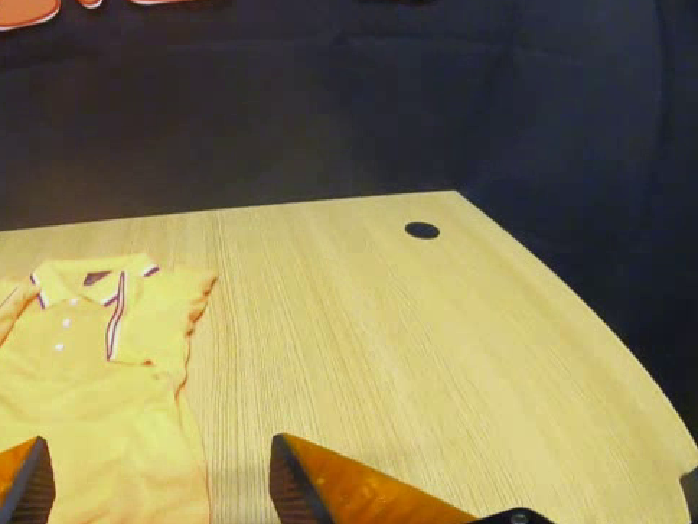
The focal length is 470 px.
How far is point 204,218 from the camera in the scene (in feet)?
2.214

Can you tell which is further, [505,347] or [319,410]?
[505,347]

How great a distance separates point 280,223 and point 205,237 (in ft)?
0.375

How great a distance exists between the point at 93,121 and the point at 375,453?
1.940 ft

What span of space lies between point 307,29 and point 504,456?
0.596 meters

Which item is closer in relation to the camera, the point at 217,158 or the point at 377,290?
the point at 377,290

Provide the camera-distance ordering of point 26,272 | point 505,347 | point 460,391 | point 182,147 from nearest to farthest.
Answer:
point 460,391, point 505,347, point 26,272, point 182,147

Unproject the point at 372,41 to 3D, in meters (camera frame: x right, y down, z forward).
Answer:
(0.064, -0.346, 0.604)

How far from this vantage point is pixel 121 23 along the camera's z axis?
48.2 centimetres

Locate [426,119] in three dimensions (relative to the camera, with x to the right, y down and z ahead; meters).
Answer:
(0.139, -0.246, 0.708)

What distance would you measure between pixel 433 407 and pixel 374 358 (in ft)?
0.269

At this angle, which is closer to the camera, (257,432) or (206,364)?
(257,432)

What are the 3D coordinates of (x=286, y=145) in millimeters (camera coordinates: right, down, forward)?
(-86, -196, 673)

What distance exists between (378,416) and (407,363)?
0.241ft

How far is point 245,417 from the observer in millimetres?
355

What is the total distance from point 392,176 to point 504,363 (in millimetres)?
430

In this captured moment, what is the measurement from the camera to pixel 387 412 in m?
0.374

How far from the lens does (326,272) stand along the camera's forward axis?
560mm

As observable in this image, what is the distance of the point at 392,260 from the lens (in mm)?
587

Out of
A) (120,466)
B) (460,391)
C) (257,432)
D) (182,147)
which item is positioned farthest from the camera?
(182,147)

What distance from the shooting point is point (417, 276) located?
0.557 m

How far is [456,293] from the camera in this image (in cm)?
52.7

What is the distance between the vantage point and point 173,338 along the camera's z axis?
0.415 m
